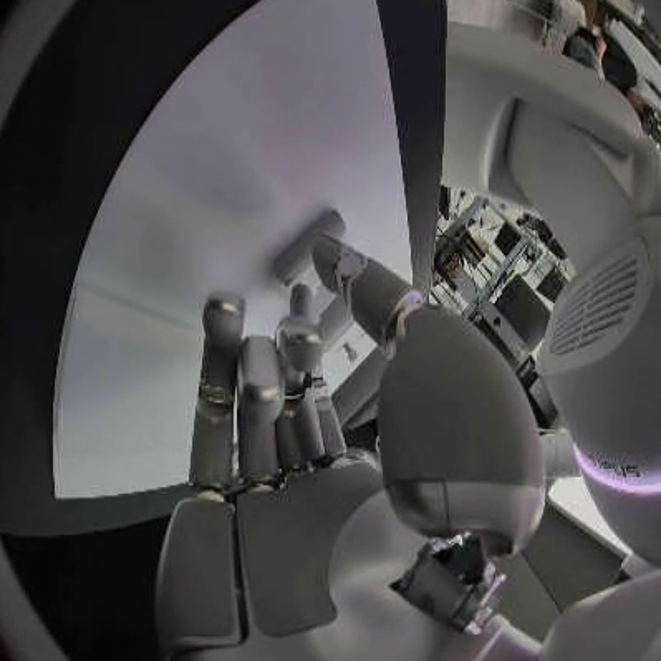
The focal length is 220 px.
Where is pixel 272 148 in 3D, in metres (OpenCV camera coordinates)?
(-0.029, -0.069, 0.092)

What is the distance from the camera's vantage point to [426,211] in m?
0.216

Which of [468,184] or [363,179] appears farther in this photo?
[468,184]

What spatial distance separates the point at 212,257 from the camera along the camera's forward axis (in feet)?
0.358

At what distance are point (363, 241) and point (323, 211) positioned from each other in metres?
0.053

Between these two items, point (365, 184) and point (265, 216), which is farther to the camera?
point (365, 184)

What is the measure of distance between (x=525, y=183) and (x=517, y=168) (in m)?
0.023

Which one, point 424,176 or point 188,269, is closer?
point 188,269

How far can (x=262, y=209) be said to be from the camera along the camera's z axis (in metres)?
0.110

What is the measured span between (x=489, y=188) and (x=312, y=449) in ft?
1.214

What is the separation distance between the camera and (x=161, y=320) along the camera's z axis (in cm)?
10.8

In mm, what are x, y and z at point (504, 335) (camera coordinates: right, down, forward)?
(954, 19, 992)

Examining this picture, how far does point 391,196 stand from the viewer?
0.534 ft

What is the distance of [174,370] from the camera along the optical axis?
13.3 cm

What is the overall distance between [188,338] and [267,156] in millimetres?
99

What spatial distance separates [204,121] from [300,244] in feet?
0.267

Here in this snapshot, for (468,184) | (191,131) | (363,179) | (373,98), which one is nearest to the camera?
(191,131)

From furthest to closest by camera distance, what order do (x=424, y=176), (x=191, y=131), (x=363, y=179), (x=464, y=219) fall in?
1. (x=464, y=219)
2. (x=424, y=176)
3. (x=363, y=179)
4. (x=191, y=131)

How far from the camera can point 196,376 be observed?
0.151 meters

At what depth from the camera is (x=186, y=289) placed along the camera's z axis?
0.109 metres

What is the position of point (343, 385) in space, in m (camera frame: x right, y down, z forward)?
(0.025, 0.084, 0.421)

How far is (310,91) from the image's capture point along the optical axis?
0.269 ft

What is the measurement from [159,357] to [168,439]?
9.3 cm
